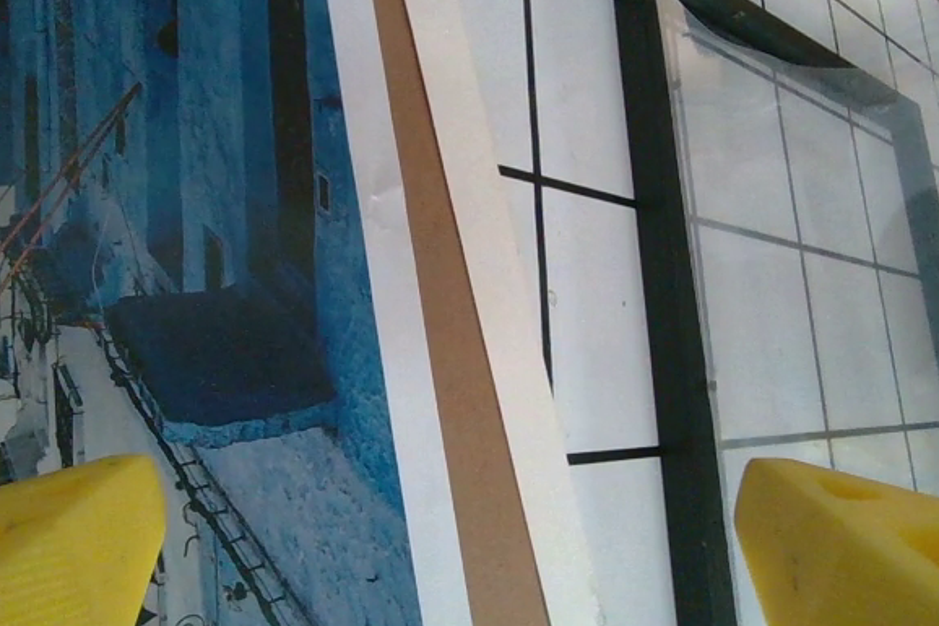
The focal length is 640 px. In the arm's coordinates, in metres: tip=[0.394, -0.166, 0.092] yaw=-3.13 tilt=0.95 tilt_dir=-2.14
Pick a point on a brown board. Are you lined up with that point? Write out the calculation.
Brown board: at (457, 348)
Spot straight below the gripper: (248, 469)
Error right in the picture: about 0.062 m
Error up in the picture: about 0.034 m
Picture right, in the arm's axes = (cos(yaw), sin(yaw)) = (cos(-3.13), sin(-3.13)) = (-1.000, -0.012)
Picture up, in the arm's axes = (-sin(yaw), cos(yaw)) = (0.012, -1.000)
Move = error right * picture right + error up * picture up = 0.062 * (-1.000, -0.012) + 0.034 * (0.012, -1.000) = (-0.062, -0.035) m
Target = tip + move = (0.394, -0.166) + (-0.062, -0.035) = (0.332, -0.201) m
Length of the move = sqrt((-0.062)^2 + (-0.035)^2) = 0.071 m
Lined up (within 0.02 m)? 0.071 >= 0.02, so no
